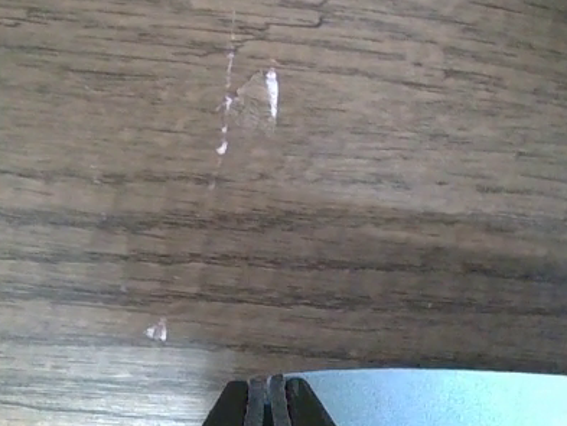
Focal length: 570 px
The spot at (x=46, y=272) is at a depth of 5 in.
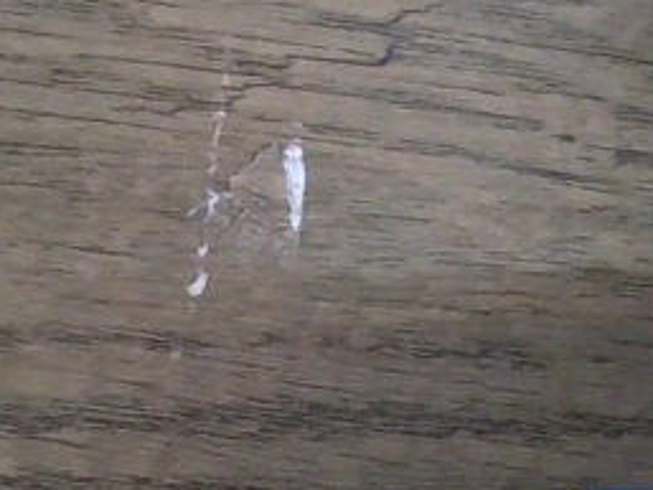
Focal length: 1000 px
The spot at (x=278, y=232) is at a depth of 5 in.
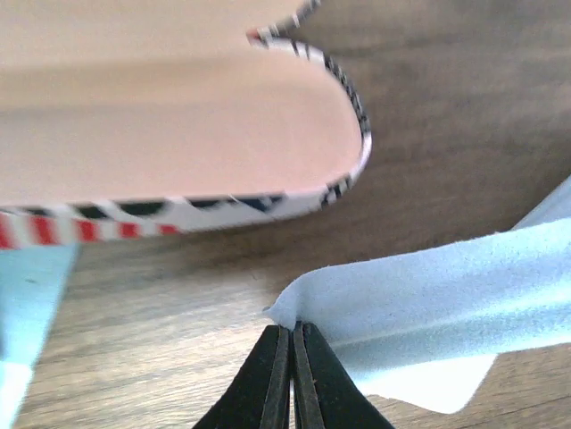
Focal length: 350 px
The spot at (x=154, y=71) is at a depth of 4 in.
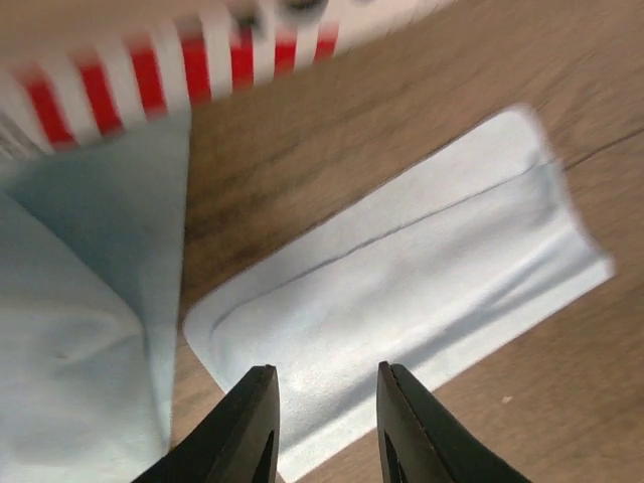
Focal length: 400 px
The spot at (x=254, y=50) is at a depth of 3 in.
